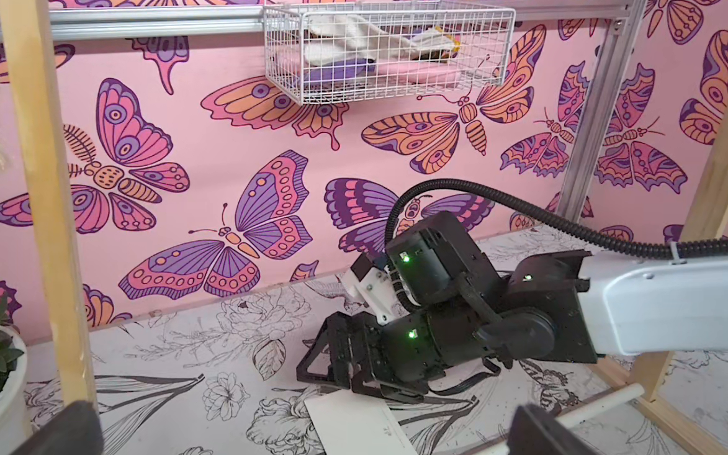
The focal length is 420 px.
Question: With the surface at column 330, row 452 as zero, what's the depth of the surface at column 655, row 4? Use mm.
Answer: 287 mm.

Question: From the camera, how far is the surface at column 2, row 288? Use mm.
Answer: 500 mm.

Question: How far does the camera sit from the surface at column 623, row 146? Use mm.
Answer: 863 mm.

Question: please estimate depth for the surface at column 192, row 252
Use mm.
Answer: 610 mm.

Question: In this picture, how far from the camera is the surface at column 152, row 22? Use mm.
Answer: 432 mm.

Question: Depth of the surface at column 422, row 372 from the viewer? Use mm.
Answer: 426 mm.

